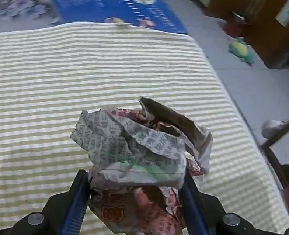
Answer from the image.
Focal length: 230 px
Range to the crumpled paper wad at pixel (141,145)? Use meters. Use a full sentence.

The camera sees the crumpled paper wad at pixel (141,145) at a depth of 0.092 meters.

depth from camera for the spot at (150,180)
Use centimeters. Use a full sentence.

From where the picture was taken, the spot at (150,180) is about 8.8 centimeters away.

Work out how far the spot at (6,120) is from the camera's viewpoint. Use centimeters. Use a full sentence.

Relative to the camera, the spot at (6,120) sits at a depth of 24.2 centimeters.

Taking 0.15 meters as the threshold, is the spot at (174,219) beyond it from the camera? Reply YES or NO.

NO

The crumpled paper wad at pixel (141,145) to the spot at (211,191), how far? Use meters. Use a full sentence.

distance from the crumpled paper wad at pixel (141,145) to the spot at (211,191) is roughly 0.219 meters

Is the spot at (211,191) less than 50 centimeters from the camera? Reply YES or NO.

YES

